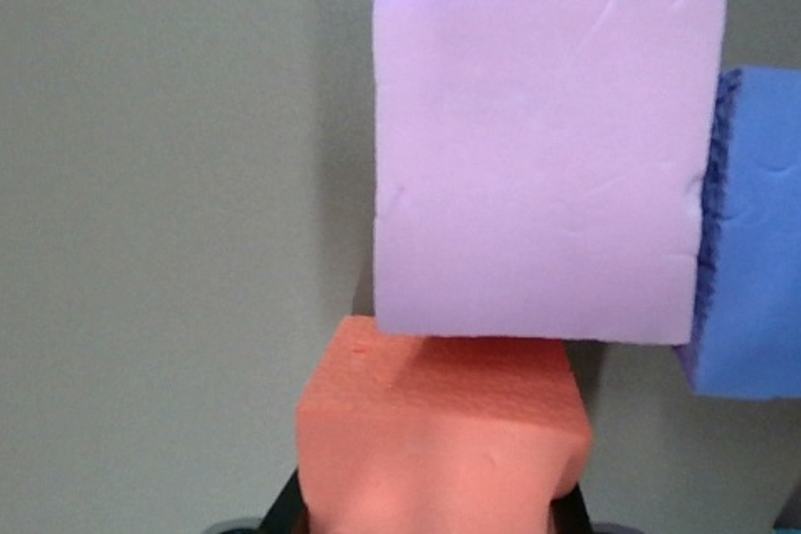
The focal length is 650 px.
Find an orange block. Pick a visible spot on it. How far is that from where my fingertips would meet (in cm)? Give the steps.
Where the fingertips would meet: pixel (436, 510), depth ~ 16.4 cm
Orange block: pixel (440, 445), depth ~ 12.3 cm
Ahead = object depth - fingertip depth = 12.3 - 16.4 = -4.1 cm
Right of the fingertips ~ 0.3 cm
Down from the fingertips ~ -2.8 cm
Distance = sqrt(ahead**2 + right**2 + down**2) = sqrt((-4.1)**2 + 0.3**2 + (-2.8)**2) = 5.0 cm
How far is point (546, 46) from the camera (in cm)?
10.8
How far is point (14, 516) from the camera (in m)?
0.21
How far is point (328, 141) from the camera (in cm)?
17.3
